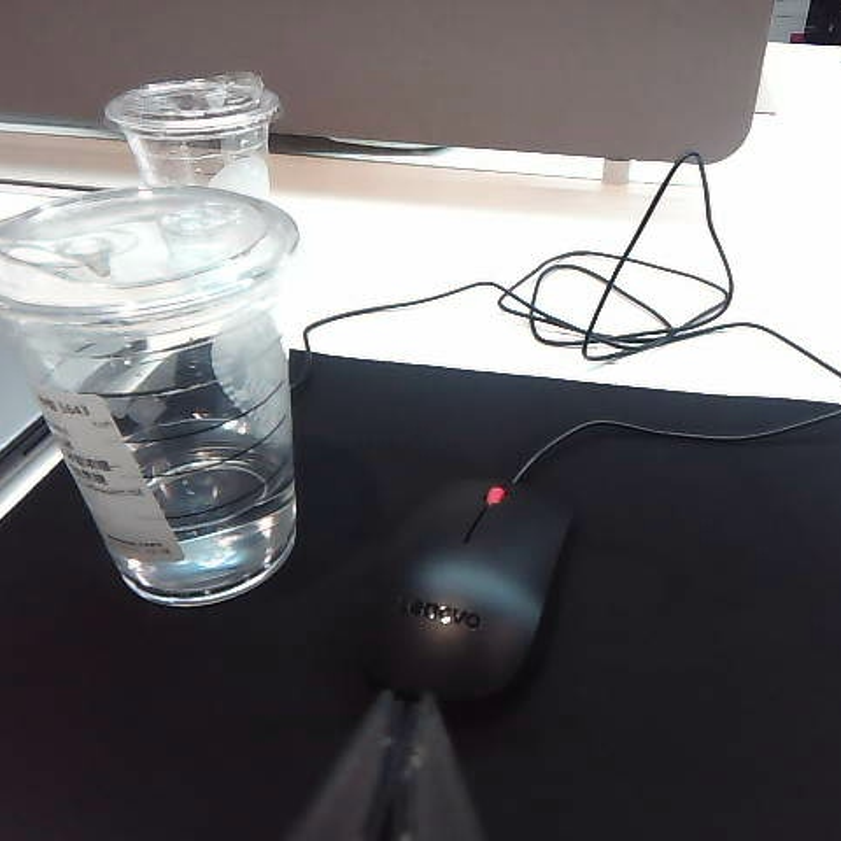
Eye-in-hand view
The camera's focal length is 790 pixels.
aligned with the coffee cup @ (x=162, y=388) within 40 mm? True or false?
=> False
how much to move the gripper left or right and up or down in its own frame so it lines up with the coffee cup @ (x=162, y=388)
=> 87 mm left, 32 mm down
